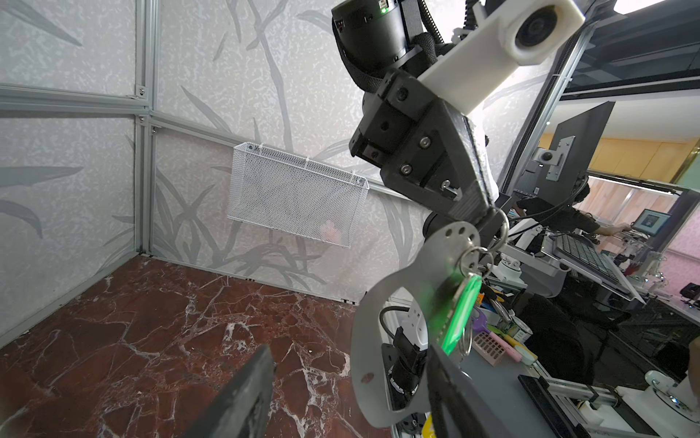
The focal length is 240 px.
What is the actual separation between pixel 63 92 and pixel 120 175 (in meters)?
0.23

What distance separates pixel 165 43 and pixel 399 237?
0.81m

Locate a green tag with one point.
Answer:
(459, 314)

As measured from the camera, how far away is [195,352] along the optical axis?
50.8 cm

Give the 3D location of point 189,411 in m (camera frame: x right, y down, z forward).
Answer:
(-0.273, 0.308, 0.418)

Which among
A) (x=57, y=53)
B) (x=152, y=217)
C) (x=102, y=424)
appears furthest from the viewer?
(x=152, y=217)

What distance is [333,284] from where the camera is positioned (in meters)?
0.86

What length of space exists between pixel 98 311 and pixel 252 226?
1.242 feet

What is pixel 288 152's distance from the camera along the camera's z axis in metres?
0.71

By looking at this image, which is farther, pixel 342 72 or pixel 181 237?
pixel 181 237

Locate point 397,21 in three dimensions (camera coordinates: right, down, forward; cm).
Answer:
(4.0, -15.2, 20.3)

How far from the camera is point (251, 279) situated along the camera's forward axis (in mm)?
755

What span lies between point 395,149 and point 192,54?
0.70 meters

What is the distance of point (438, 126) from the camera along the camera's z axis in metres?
0.16

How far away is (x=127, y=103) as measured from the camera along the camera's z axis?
562mm

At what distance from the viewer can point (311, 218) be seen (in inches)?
28.73

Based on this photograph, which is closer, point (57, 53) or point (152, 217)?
point (57, 53)

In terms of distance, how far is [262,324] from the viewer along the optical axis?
62.3cm
